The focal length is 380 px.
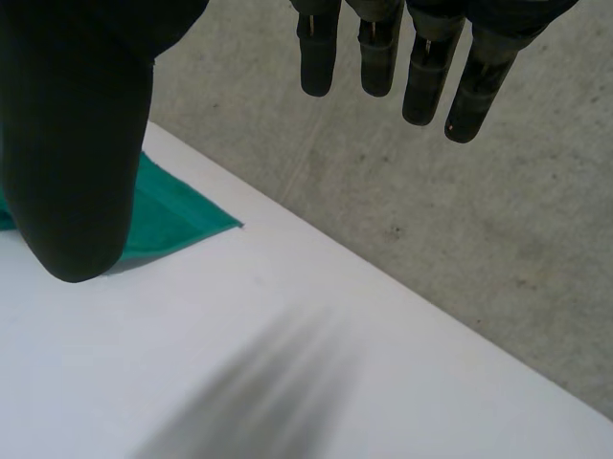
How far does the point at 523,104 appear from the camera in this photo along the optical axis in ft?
1.731

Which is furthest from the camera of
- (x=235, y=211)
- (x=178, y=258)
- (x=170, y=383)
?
(x=235, y=211)

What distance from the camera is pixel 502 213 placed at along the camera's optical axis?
22.23 inches

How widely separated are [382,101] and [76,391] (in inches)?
21.65

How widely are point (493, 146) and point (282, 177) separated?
1.165 feet

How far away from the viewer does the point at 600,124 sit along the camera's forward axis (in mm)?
497

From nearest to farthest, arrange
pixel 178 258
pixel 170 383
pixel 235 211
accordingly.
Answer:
pixel 170 383 < pixel 178 258 < pixel 235 211

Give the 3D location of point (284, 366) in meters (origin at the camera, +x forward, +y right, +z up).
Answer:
(0.342, -0.017, -0.128)

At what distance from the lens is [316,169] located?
0.675 metres

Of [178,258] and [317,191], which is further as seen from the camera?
[317,191]

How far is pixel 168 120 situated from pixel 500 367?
29.57 inches

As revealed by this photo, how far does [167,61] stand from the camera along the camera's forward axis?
76.2cm

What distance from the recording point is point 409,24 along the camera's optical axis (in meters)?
0.569

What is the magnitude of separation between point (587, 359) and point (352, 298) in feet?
1.204

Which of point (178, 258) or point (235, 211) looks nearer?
point (178, 258)

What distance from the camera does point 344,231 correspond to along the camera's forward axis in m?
0.674

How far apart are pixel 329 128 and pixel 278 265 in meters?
0.276

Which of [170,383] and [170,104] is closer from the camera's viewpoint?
[170,383]

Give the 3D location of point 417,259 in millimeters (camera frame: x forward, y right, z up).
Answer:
(630, 190, -56)

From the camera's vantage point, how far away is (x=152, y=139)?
713 mm

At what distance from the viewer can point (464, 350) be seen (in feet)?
1.761

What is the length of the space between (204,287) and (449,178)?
408 millimetres

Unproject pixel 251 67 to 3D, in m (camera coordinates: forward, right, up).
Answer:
(0.689, -0.095, 0.292)
